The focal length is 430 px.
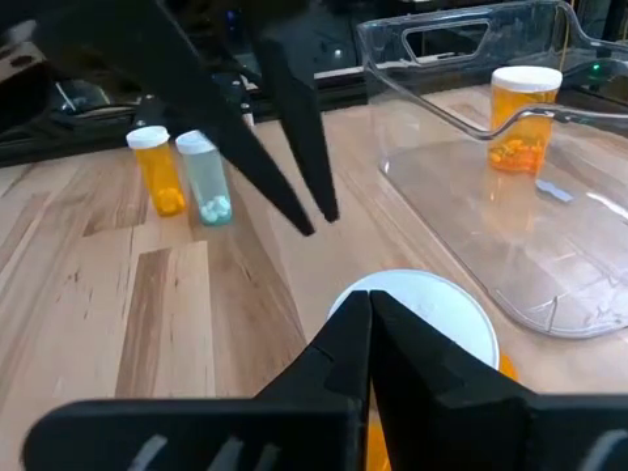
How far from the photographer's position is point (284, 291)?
231 millimetres

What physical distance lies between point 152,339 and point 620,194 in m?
0.295

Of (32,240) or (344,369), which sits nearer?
(344,369)

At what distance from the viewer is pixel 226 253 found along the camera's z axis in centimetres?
26.6

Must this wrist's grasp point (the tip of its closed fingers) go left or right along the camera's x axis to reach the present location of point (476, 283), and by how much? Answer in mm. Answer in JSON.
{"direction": "right", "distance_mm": 69}

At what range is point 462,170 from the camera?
1.036ft

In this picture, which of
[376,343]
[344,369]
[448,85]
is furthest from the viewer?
[448,85]

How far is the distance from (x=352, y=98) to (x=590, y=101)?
0.761 ft

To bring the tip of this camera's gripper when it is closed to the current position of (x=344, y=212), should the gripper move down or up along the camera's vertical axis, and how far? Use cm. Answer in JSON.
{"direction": "up", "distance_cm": 3.4}

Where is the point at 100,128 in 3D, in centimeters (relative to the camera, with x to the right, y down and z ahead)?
(-21.3, -10.6, 43.3)

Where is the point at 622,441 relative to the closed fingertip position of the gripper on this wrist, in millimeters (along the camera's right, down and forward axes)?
(10, -1, -74)

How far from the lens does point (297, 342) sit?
0.660ft

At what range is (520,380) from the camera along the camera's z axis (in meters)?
0.170

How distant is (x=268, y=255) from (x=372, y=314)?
0.567 ft

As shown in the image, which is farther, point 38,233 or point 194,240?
point 38,233

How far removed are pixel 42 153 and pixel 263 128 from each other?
0.219 meters

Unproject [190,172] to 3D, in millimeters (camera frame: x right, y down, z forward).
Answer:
(-79, -41, 278)

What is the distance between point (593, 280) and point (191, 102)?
206mm

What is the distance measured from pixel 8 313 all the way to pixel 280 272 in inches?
5.99

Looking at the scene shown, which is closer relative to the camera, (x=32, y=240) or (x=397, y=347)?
(x=397, y=347)

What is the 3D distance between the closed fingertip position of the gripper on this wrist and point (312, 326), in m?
0.105

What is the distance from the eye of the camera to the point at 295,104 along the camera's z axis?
0.138 meters

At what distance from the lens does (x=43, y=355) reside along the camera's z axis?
0.699 feet

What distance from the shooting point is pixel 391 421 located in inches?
3.16

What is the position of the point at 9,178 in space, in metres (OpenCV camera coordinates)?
(-0.272, -0.051, 0.392)

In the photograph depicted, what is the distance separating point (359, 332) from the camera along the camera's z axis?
0.260ft

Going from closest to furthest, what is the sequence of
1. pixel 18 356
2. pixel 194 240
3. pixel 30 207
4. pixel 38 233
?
pixel 18 356 → pixel 194 240 → pixel 38 233 → pixel 30 207
